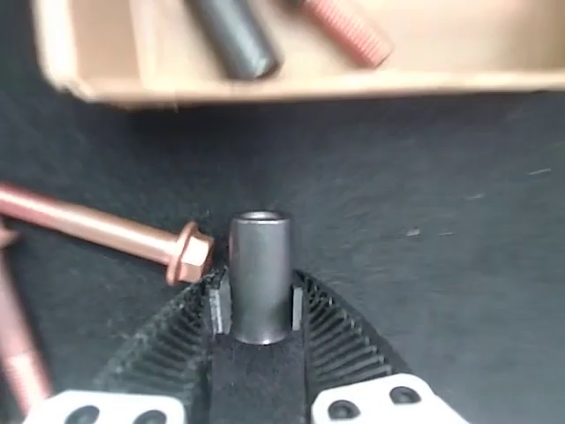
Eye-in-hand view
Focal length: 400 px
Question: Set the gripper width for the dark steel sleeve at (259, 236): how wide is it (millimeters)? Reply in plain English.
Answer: roughly 19 mm

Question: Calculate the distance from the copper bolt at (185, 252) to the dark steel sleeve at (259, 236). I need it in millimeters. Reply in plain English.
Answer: Straight line: 37 mm.

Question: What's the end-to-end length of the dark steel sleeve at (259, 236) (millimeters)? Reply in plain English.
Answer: It's 41 mm long.

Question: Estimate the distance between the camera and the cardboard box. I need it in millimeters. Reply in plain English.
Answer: 134 mm.

